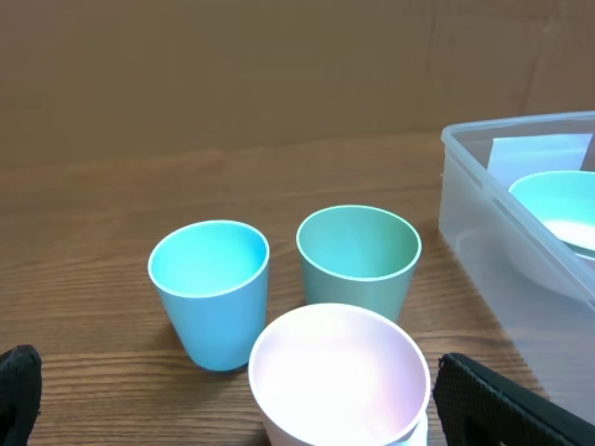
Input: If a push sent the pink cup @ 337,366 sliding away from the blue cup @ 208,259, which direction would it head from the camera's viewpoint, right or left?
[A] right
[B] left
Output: A
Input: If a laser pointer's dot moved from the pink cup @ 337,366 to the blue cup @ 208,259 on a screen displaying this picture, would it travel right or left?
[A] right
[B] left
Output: B
